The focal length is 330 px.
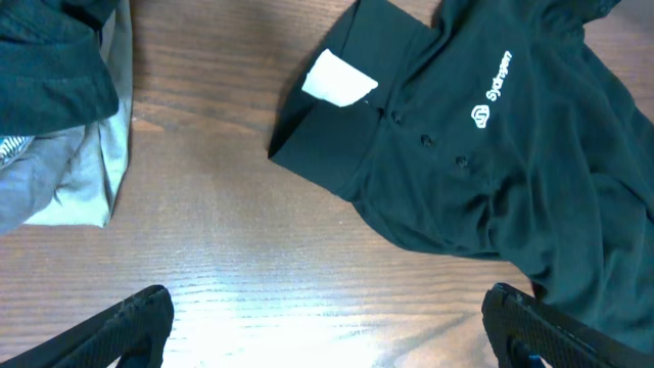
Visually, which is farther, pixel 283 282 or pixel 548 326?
pixel 283 282

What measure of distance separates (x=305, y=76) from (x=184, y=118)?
0.113 metres

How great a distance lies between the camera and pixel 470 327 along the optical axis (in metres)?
0.334

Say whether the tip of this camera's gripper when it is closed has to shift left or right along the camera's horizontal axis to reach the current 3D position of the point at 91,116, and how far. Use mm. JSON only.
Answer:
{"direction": "left", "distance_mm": 145}

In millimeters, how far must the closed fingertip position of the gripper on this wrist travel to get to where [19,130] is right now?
197

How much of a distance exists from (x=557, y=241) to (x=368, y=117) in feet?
0.768

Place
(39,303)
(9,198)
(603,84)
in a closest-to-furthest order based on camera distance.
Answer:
(9,198) < (39,303) < (603,84)

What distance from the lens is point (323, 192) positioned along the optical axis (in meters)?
0.305

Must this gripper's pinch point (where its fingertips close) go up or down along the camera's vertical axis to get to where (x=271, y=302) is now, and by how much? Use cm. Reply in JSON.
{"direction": "down", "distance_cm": 6.8}

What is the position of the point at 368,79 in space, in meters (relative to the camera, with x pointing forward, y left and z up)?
(0.321, -0.038, 0.102)

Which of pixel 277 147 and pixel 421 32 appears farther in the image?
pixel 421 32

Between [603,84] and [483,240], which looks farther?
[603,84]

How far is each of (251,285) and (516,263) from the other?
10.56 inches

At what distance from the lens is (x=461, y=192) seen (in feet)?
1.100

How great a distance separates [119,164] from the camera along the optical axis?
25.2 cm

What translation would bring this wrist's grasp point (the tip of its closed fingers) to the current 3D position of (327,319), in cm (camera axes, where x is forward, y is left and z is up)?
(20.3, 0.1, -8.8)

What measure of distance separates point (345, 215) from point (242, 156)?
0.350ft

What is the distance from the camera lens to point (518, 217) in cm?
33.9

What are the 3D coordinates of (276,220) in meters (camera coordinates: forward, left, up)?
(0.292, 0.046, -0.032)

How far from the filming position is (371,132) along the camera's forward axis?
0.315 m

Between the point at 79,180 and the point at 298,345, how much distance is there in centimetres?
21.6

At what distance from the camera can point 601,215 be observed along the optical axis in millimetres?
361

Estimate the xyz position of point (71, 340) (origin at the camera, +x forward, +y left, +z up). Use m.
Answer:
(0.062, 0.049, -0.030)

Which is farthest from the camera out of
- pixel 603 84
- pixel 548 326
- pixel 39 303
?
pixel 603 84

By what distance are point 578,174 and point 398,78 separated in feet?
0.732

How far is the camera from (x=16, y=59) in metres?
0.176

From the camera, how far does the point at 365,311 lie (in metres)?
0.307
